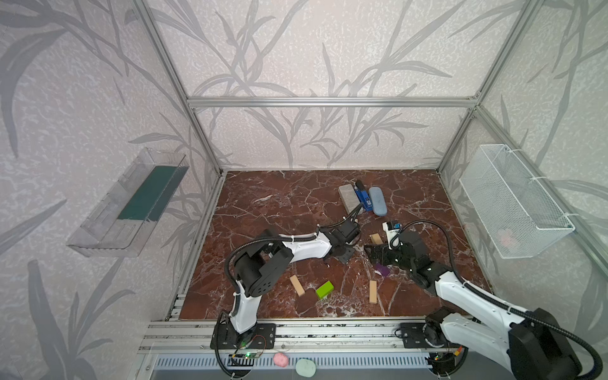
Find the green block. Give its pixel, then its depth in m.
(322, 291), 0.829 m
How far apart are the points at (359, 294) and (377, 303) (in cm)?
6.5
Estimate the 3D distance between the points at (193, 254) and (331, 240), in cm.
63.5
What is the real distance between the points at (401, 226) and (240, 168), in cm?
89.9
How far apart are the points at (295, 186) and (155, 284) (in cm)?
67.2
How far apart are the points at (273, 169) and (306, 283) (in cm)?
63.6
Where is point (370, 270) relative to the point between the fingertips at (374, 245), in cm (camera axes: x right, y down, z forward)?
-0.8, 10.2, 3.1
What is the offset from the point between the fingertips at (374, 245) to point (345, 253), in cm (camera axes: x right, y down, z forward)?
-10.9, 2.3, -2.3
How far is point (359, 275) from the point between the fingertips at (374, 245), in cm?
12.8
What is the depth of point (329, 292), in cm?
83.9
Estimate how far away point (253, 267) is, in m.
0.50
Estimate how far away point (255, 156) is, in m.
1.23
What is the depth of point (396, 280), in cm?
87.4
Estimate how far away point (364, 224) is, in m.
1.03
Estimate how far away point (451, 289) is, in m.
0.56
